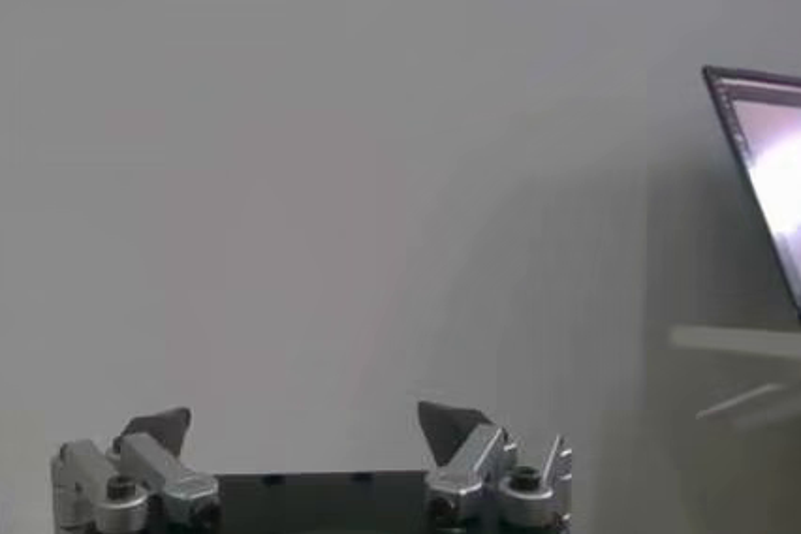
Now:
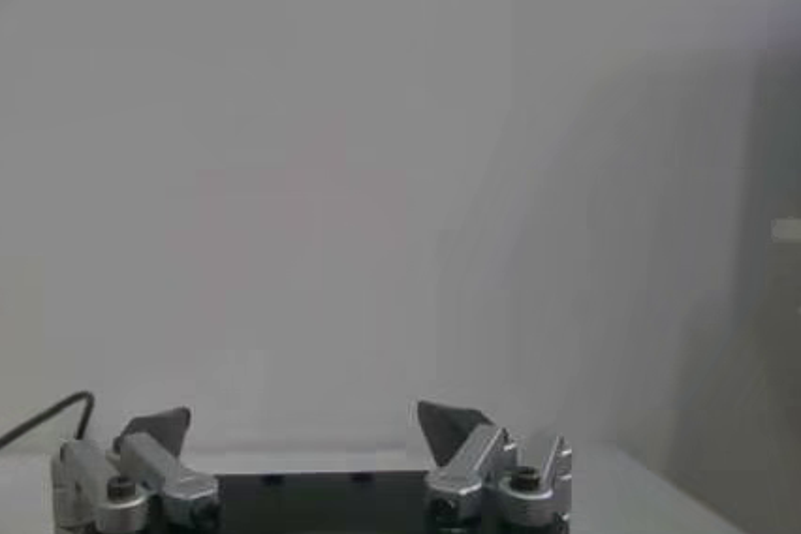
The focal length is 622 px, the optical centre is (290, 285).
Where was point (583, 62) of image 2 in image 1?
[492, 176]
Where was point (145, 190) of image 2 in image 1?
[65, 282]
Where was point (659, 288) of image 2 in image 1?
[569, 389]
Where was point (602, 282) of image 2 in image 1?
[516, 383]
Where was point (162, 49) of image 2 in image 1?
[91, 147]
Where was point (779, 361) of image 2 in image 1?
[685, 462]
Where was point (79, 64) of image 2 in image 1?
[6, 158]
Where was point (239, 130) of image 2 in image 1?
[163, 227]
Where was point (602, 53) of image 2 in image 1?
[508, 168]
